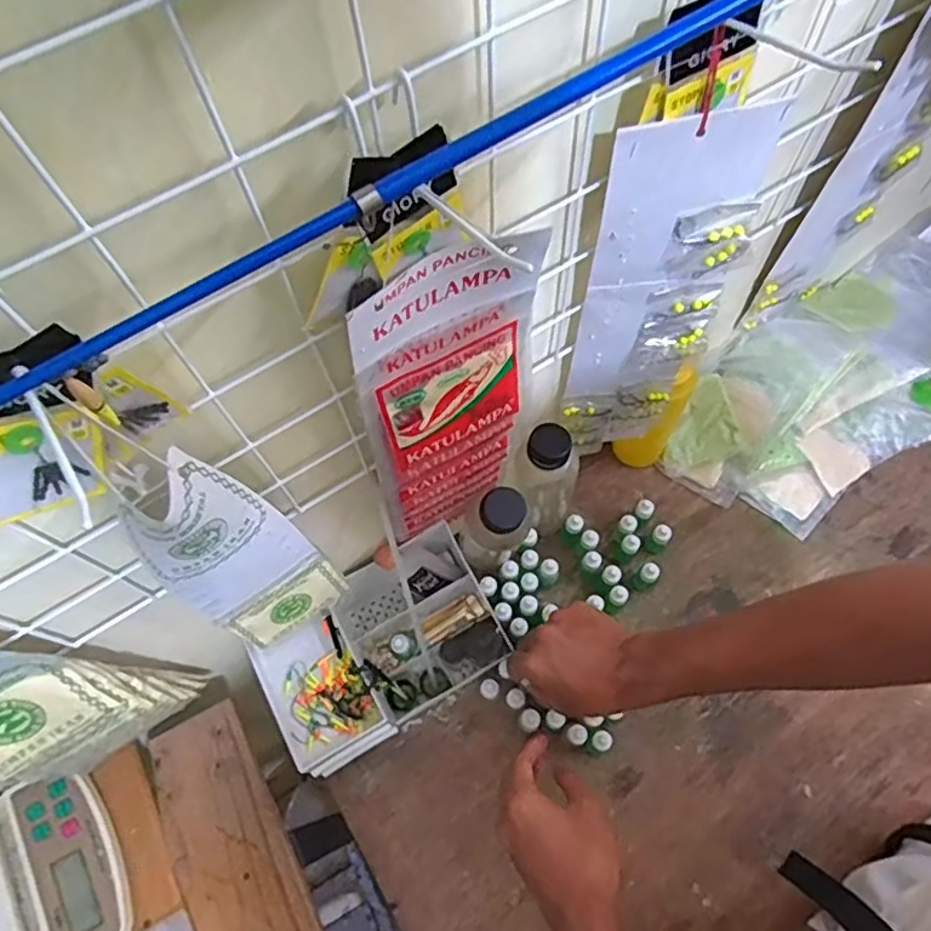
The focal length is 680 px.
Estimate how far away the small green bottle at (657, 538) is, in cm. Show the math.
Edges: (668, 525), (649, 552)
Physical size: about 3.7 cm
Apparent size = sqrt((668 - 649)^2 + (552 - 525)^2) = 33 px
Distance = focal length * physical size / apparent size = 680 * 3.7 / 33 = 76.2 cm
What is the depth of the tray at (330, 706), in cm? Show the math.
Edges: (248, 642), (327, 777)
Physical size: about 14.7 cm
Apparent size = sqrt((327 - 248)^2 + (777 - 642)^2) = 156 px
Distance = focal length * physical size / apparent size = 680 * 14.7 / 156 = 64.1 cm
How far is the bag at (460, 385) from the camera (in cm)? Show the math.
Edges: (449, 246), (449, 518)
Physical size: about 19.6 cm
Apparent size = 518 - 246 = 272 px
Distance = focal length * physical size / apparent size = 680 * 19.6 / 272 = 49.0 cm
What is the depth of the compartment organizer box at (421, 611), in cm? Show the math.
Edges: (372, 562), (448, 694)
Physical size: about 15.7 cm
Apparent size = sqrt((448 - 372)^2 + (694 - 562)^2) = 152 px
Distance = focal length * physical size / apparent size = 680 * 15.7 / 152 = 70.2 cm
